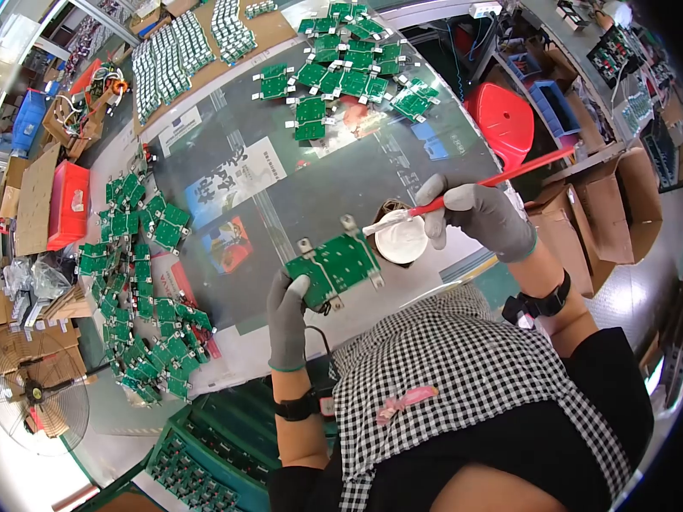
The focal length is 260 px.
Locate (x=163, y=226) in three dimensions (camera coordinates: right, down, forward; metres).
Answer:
(-0.464, -0.074, 0.575)

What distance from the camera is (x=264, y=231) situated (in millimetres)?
588

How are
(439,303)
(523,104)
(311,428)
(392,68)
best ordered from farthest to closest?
1. (523,104)
2. (392,68)
3. (439,303)
4. (311,428)

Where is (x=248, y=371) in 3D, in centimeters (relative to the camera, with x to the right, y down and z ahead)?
(-23.0, 29.7, 59.2)

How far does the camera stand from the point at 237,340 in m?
0.594

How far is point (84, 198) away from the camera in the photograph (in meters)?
0.633

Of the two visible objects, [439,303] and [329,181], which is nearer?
[439,303]

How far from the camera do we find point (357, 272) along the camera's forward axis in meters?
0.363

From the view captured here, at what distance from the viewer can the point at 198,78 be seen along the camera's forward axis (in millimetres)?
575

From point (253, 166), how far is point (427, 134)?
1.385 feet

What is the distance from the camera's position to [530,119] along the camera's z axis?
78.7cm

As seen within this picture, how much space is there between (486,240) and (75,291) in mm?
1585

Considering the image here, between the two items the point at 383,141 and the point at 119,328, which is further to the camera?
the point at 119,328

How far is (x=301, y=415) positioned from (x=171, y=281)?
1.758 feet

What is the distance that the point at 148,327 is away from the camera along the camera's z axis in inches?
25.22

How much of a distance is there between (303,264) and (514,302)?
0.297m

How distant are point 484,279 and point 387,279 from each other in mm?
958

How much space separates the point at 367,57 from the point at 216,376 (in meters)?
0.934

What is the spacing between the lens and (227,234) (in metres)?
0.596

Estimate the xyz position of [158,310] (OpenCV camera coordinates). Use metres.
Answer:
(-0.507, 0.160, 0.599)

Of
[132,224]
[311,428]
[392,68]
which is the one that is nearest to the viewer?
[311,428]

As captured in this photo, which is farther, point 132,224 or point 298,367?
point 132,224

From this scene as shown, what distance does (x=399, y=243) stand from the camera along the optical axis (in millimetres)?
491
